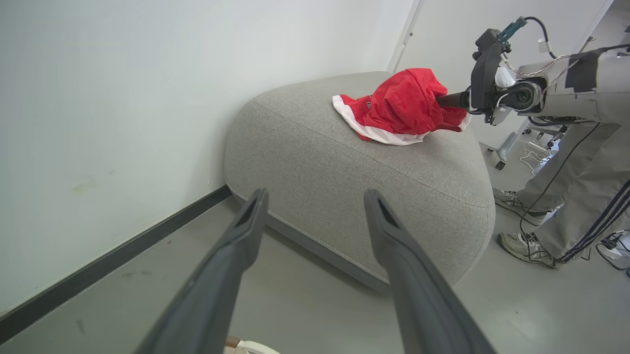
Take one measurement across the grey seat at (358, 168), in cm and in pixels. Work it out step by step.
Actual size ≈ 54.5 cm
Endpoints: (249, 100), (486, 249)
Apparent size = √((486 - 249)² + (249 - 100)²) = 280 px
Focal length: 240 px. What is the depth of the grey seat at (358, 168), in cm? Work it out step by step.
Depth = focal length · actual size / apparent size = 240 · 54.5 / 280 = 46.7 cm
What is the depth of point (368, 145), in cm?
44.2
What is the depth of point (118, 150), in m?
0.369
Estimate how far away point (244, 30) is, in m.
0.468
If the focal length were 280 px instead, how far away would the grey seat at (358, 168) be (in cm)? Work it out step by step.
Depth = focal length · actual size / apparent size = 280 · 54.5 / 280 = 54.5 cm
